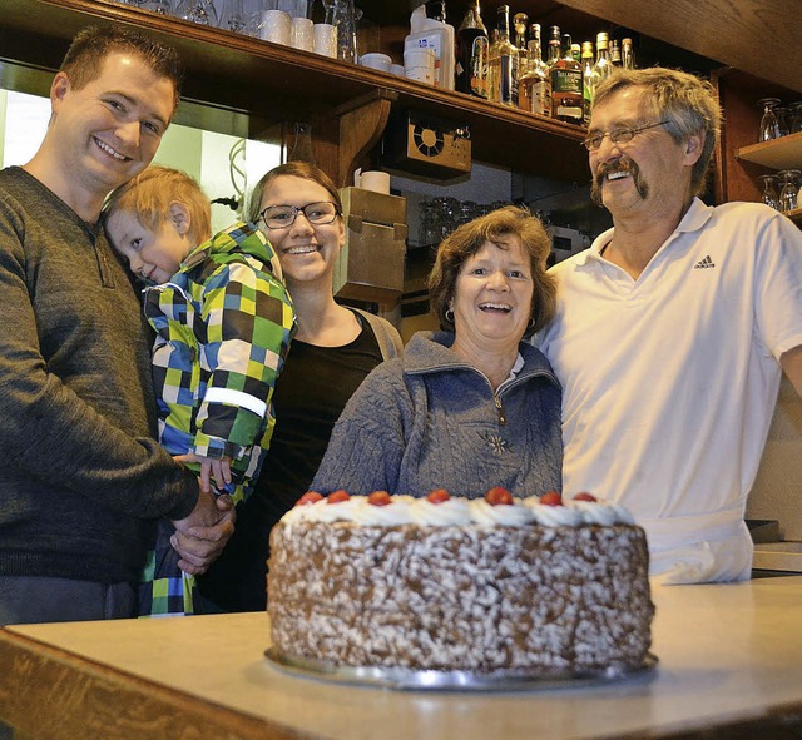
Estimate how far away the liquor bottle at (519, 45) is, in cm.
349.0
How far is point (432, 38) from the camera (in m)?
3.189
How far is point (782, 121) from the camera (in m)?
3.630
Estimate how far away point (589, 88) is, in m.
3.600
